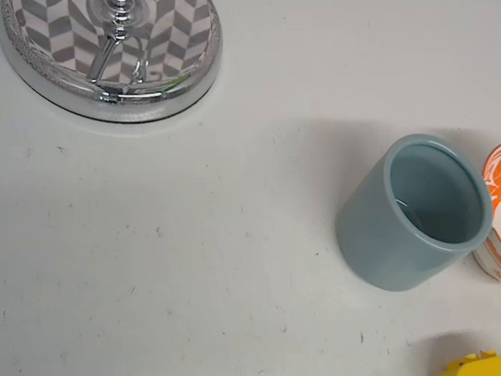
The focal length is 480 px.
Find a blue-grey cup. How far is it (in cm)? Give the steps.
Position in the image: (397, 215)
Opposite edges: (362, 277), (466, 161)
Size in the image = √((466 - 362)² + (277 - 161)²) = 156 px
Physical size ≈ 9.7 cm
Distance from the camera = focal length × physical size / size in the image = 480 × 9.7 / 156 = 29.8 cm
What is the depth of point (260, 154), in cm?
35.0
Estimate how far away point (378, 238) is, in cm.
29.8
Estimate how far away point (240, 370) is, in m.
0.28
